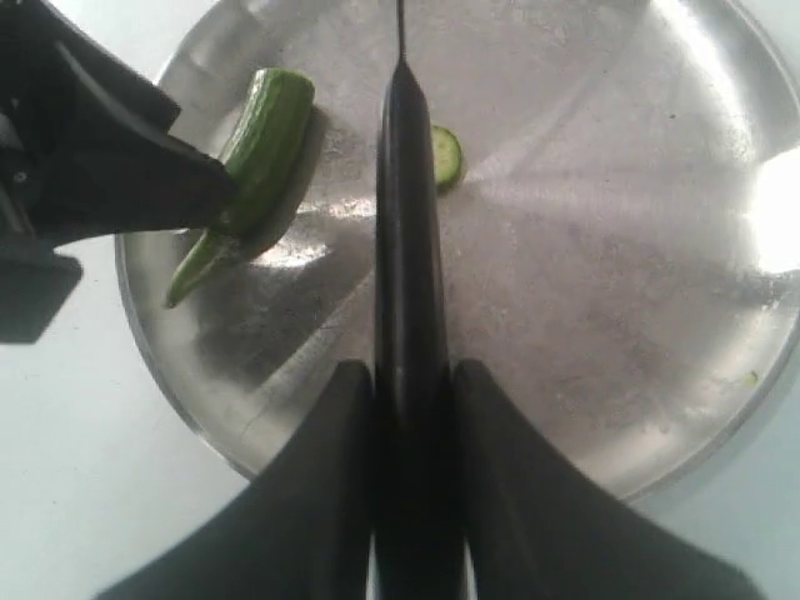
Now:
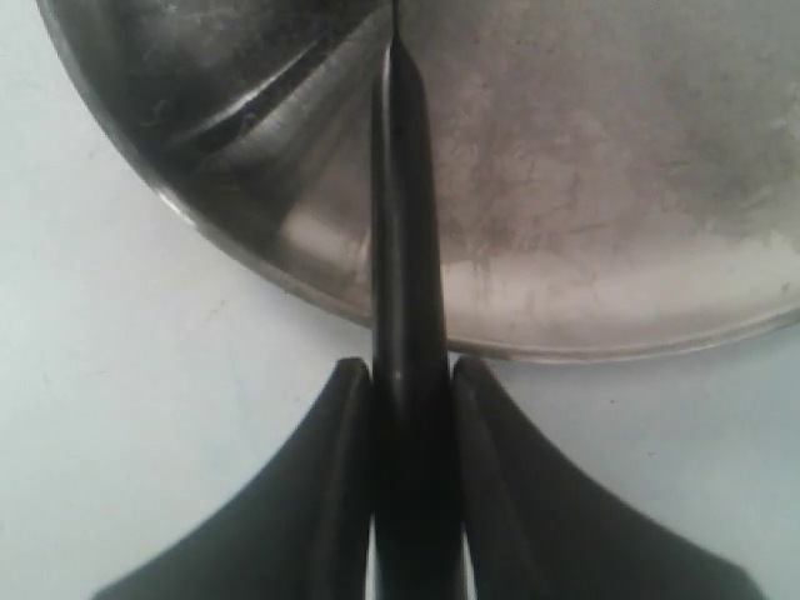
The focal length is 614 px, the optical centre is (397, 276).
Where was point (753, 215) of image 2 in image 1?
[628, 410]
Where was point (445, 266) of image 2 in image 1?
hidden
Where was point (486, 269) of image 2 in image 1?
hidden
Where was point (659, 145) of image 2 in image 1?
[556, 367]
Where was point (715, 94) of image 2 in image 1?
[586, 328]
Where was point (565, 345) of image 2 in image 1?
hidden
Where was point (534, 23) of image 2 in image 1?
[458, 294]
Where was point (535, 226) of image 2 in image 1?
hidden
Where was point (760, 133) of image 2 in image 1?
[622, 351]
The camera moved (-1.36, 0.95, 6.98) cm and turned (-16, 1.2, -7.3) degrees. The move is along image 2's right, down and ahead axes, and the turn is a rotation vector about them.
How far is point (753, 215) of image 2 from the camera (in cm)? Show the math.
Same point in image 1: (628, 410)
Lens distortion: small
Without the rotation = (628, 410) rotated by (16, -1.2, 7.3) degrees = (600, 263)
Parallax in x = 600 − 753 = -153 px
Pixels from centre = 600 − 397 = 203 px
Depth = (focal length × move right − pixels from centre × move ahead) ÷ parallax = (614 × (-1.36) − 203 × 6.98) ÷ (-153) = (-835.04 − 1416.94) ÷ (-153) = -2251.98 ÷ (-153) = 14.7 cm
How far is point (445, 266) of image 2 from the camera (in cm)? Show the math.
Same point in image 1: hidden, so can't triangulate
Depth by eye ≈ 15.6 cm
